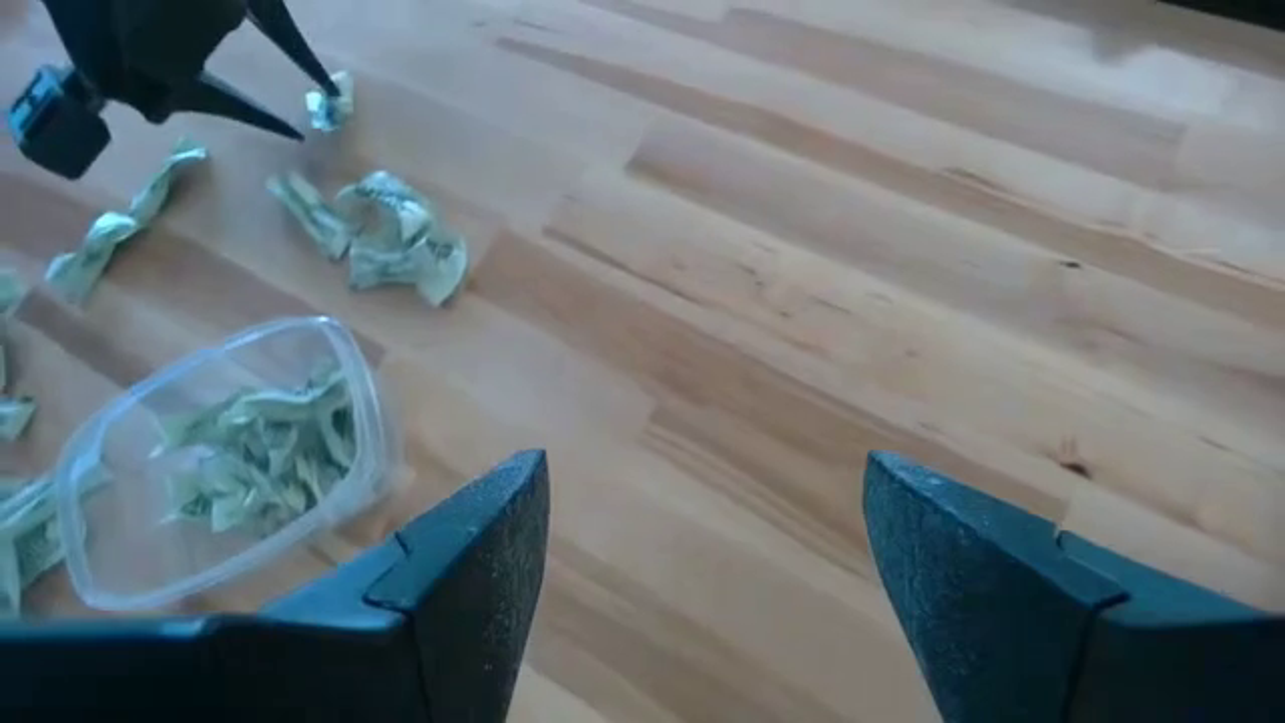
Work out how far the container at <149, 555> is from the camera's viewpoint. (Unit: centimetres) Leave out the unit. 32.1
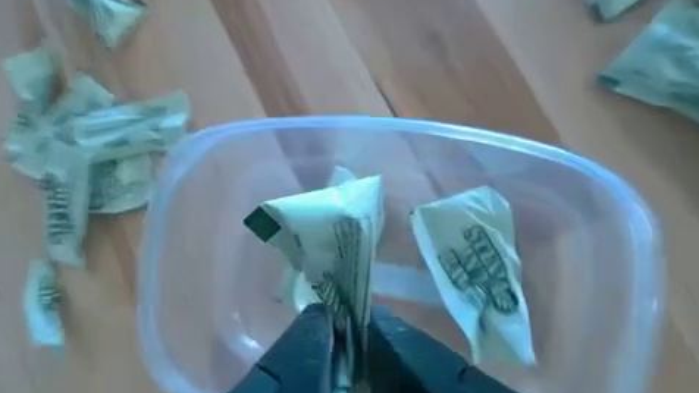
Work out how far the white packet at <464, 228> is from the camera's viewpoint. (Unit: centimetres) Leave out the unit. 16.3
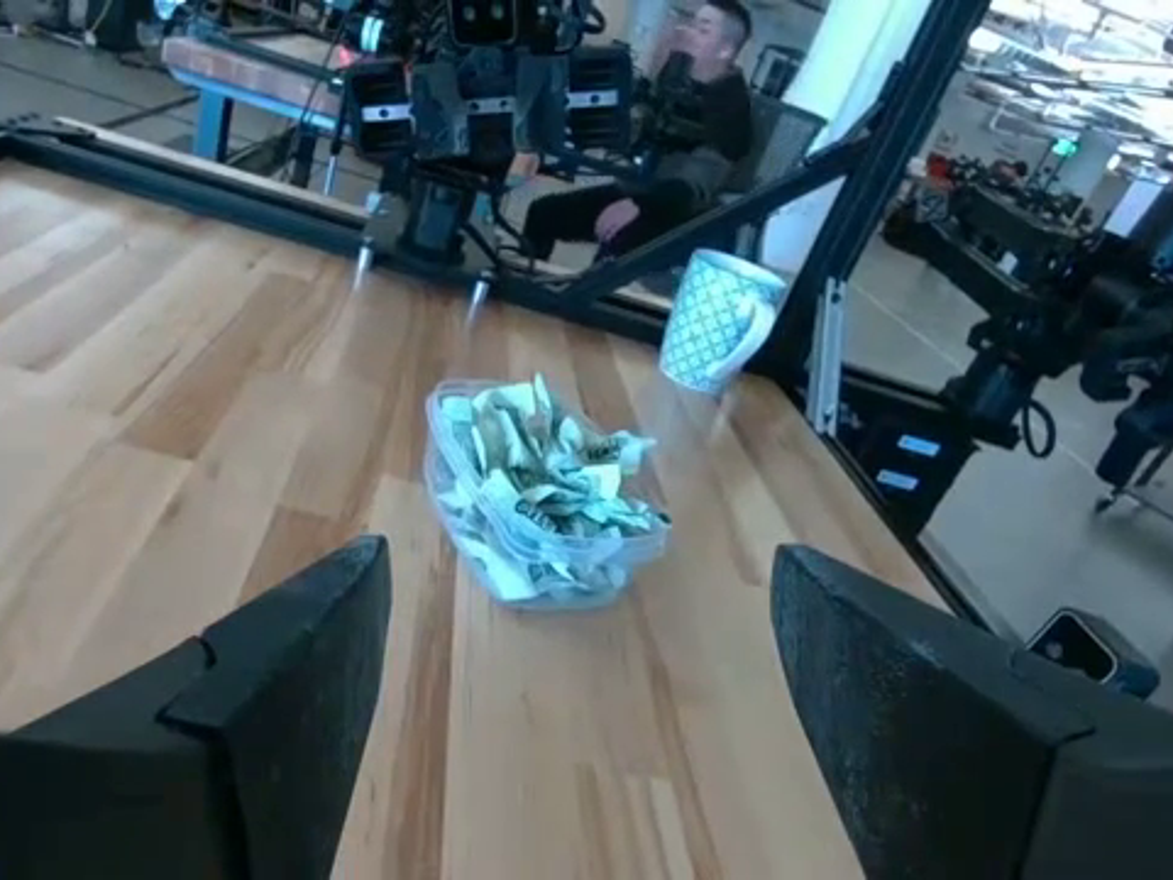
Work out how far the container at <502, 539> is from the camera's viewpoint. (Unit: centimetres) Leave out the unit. 35.3
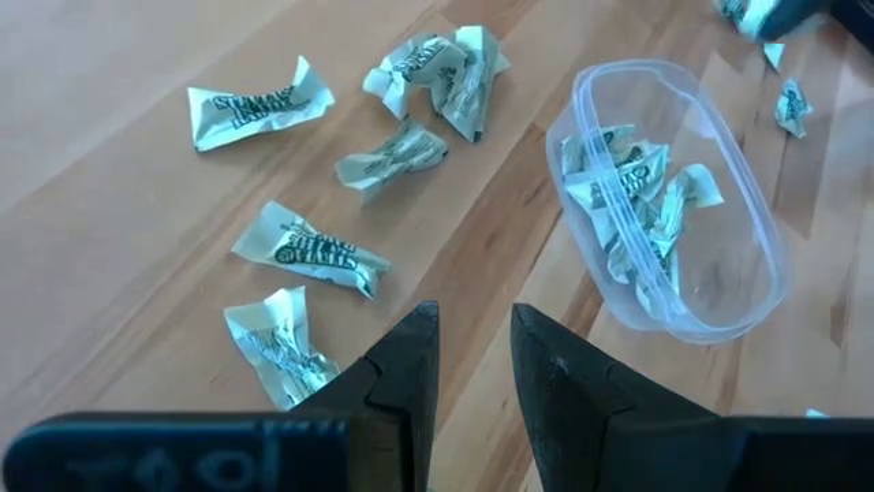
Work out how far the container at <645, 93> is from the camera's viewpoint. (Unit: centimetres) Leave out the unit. 30.7
